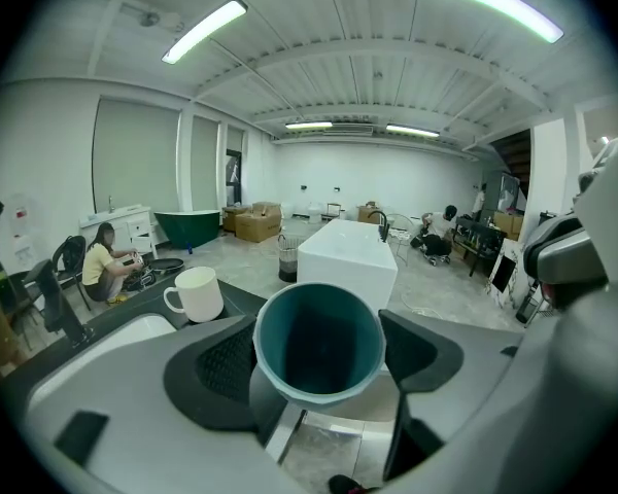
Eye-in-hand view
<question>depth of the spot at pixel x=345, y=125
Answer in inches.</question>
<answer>126.3 inches</answer>
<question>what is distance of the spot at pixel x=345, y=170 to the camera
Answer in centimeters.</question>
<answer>441.6 centimeters</answer>
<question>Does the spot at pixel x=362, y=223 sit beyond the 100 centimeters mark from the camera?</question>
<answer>Yes</answer>
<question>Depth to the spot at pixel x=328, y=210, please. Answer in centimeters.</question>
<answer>399.8 centimeters</answer>
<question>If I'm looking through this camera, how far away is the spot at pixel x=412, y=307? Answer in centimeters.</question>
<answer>137.8 centimeters</answer>
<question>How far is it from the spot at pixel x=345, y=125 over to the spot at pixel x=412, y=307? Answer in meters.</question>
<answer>4.129 meters</answer>
